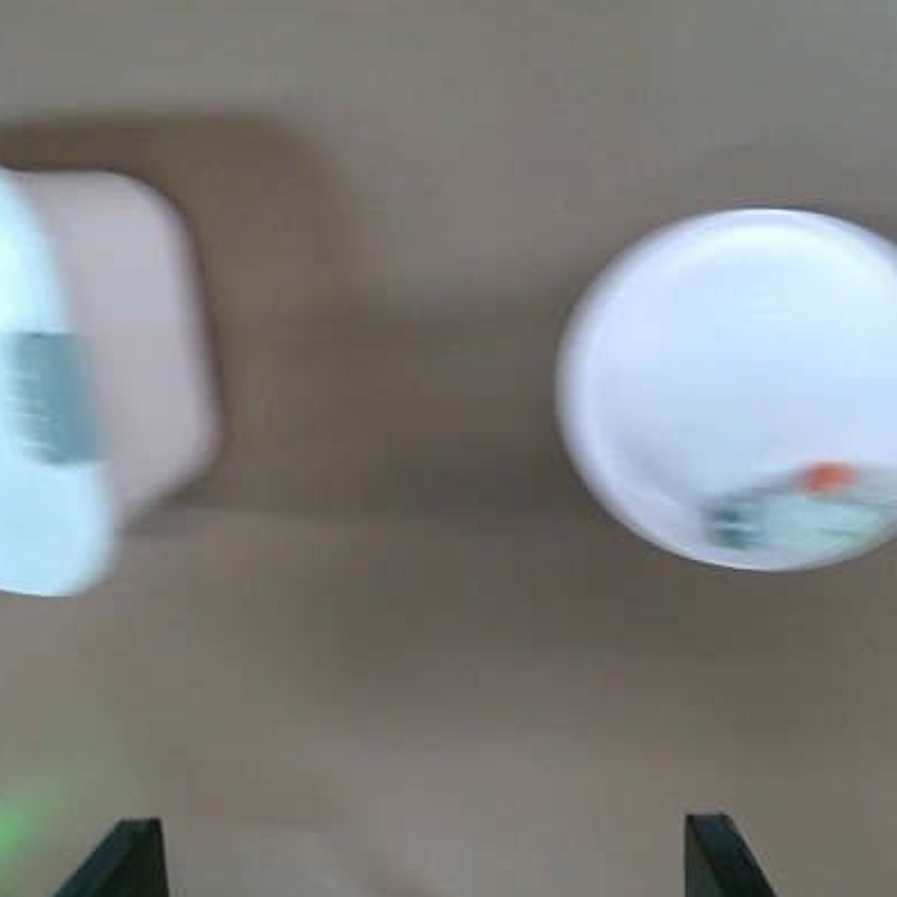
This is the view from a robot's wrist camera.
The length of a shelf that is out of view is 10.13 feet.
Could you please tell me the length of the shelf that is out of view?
10.13 feet
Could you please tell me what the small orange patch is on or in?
The small orange patch is among the items on the round white plate.
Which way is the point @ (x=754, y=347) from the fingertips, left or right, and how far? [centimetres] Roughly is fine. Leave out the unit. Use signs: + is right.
+15
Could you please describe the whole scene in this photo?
A blurry view shows a brownish-grey surface with a pale, rounded-corner object on the left and a round white plate on the right. The plate holds a small item or items with orange and greenish colours. Two dark gripper tips are visible at the bottom, and there is a faint green glow in the lower left.
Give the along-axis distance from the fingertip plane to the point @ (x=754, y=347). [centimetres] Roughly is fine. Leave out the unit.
29
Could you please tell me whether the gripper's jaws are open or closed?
Open
